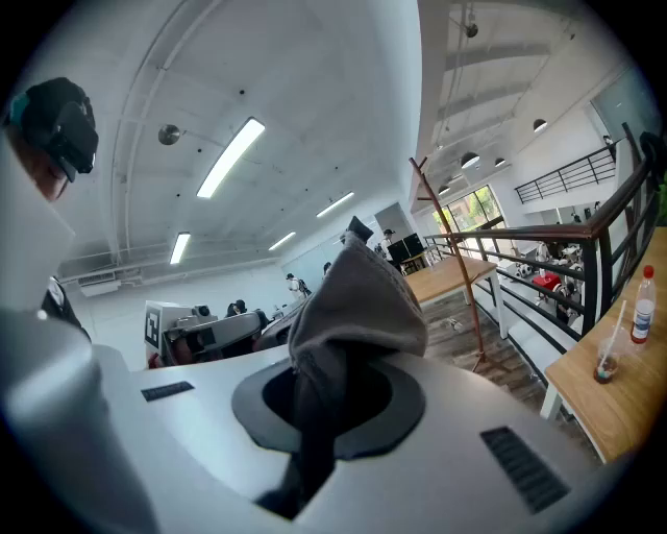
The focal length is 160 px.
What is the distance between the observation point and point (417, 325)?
0.094 metres

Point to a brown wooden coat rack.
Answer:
[460,259]

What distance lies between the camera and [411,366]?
0.068m

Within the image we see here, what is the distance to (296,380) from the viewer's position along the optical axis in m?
0.072

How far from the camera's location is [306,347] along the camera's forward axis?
73 millimetres

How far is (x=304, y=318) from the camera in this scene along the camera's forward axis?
0.080m

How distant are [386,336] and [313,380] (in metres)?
0.047

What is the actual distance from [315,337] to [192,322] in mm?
216

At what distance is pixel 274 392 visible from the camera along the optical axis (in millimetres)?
63

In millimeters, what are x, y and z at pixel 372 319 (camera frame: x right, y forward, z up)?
(23, 92, -33)

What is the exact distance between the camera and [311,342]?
76 millimetres

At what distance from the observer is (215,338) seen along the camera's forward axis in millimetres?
148

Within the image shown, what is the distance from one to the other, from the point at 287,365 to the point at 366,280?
66 mm

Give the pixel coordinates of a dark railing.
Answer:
(584, 229)

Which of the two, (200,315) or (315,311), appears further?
(200,315)

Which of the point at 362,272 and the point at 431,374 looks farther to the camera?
the point at 362,272

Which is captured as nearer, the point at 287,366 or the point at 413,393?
the point at 413,393

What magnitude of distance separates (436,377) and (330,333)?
56mm

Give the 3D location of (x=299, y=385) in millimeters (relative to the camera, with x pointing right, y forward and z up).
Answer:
(-18, 71, -64)
